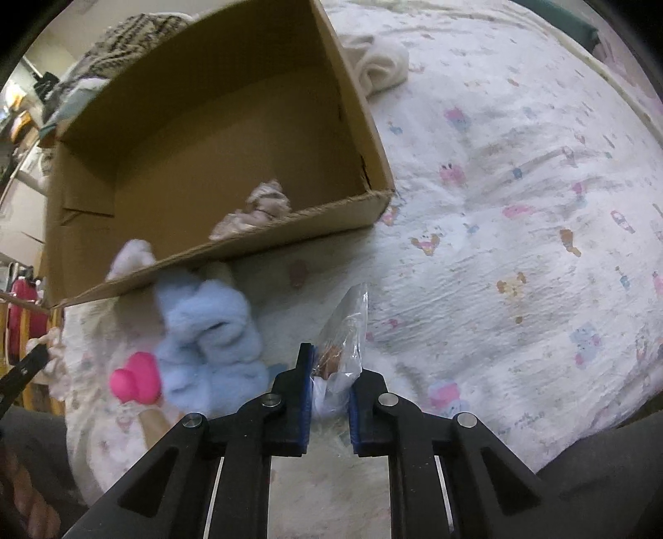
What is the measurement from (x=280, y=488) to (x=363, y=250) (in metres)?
0.166

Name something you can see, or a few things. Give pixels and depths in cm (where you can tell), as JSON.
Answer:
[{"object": "clear plastic packet", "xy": [346, 327]}, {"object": "bed", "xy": [517, 231], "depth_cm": 14.2}, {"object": "cardboard box", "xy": [289, 236]}]

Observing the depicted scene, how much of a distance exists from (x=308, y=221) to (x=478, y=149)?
0.184 meters

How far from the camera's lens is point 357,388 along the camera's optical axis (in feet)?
0.282

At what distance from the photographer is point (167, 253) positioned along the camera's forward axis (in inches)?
7.99

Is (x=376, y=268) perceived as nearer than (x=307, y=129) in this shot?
Yes

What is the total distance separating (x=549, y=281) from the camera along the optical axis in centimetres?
12.3

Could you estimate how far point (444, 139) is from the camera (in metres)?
0.186

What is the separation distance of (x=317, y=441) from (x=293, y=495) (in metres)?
0.040

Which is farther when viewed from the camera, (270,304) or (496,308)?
(270,304)

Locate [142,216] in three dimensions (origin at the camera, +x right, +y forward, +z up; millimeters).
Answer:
(-196, 208, 75)

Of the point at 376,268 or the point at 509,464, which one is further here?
the point at 376,268

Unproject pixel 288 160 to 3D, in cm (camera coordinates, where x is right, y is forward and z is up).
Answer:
(-3.3, 18.9, 10.4)

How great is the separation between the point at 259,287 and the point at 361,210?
100 millimetres

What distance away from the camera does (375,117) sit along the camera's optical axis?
20.5cm

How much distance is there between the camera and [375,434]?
6.6 cm

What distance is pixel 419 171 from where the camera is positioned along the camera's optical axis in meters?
0.186

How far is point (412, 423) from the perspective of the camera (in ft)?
0.211
